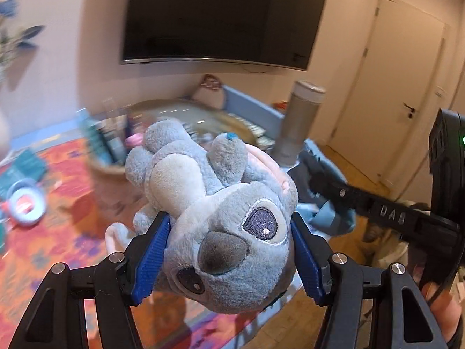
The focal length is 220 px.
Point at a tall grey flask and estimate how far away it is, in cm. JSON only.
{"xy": [305, 99], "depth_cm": 40.7}
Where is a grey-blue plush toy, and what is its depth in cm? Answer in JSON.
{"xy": [230, 203], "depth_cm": 9.3}
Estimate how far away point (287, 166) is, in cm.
49.8
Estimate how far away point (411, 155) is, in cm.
168.8
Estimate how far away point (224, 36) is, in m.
0.57
